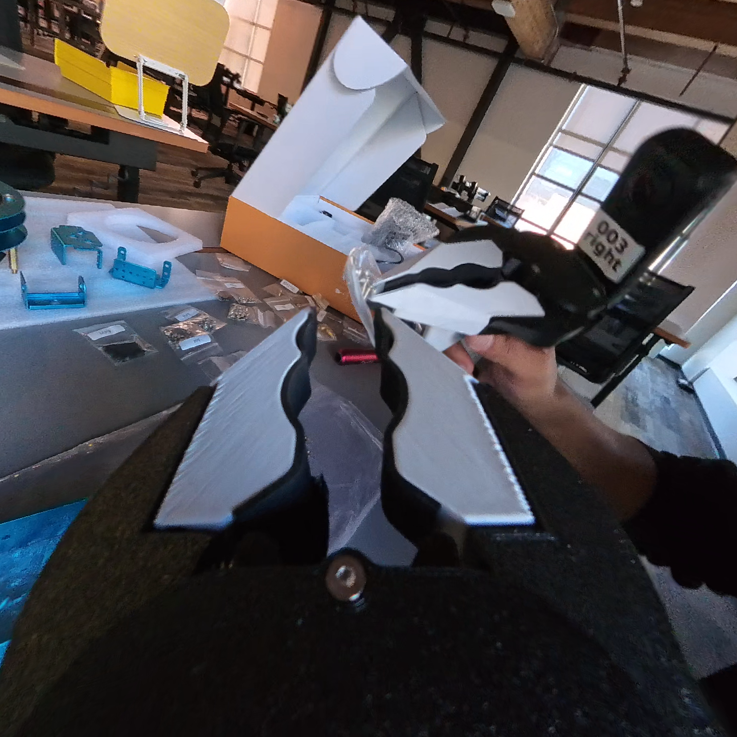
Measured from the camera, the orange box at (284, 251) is 0.540m away.
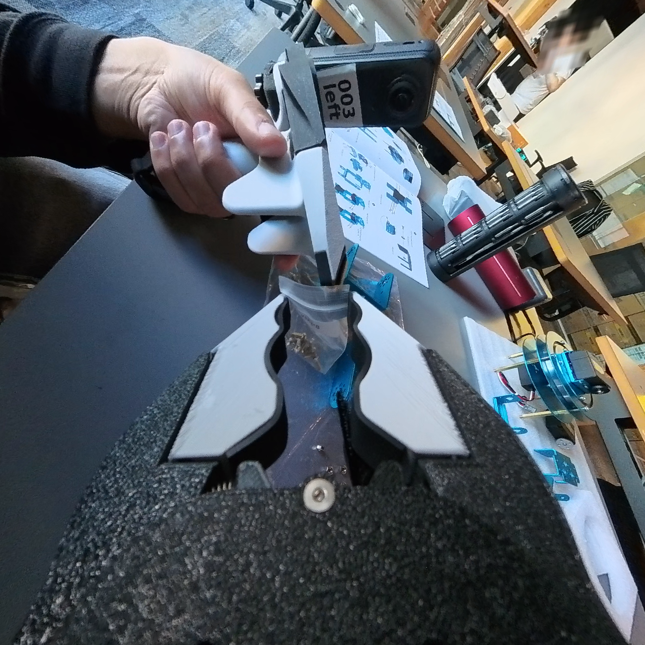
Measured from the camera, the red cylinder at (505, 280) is 0.494m away.
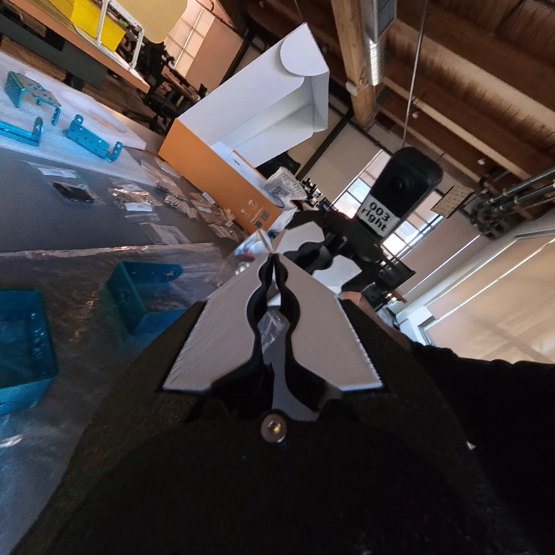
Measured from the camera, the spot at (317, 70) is 0.403m away.
